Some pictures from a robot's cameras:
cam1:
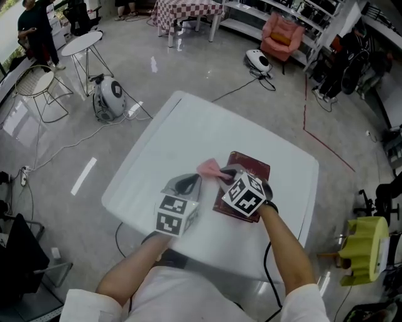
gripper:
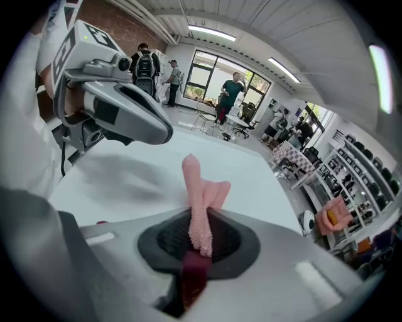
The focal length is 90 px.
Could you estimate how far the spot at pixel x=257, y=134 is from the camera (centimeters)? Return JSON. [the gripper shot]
{"result_cm": 418}

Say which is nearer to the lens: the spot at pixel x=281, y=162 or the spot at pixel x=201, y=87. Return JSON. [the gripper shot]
{"result": "spot at pixel x=281, y=162"}

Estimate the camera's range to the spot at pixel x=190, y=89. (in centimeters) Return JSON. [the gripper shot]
{"result_cm": 374}

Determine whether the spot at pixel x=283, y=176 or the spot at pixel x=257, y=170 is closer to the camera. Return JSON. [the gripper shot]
{"result": "spot at pixel x=257, y=170"}

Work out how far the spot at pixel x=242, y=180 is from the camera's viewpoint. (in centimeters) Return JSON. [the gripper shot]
{"result_cm": 26}

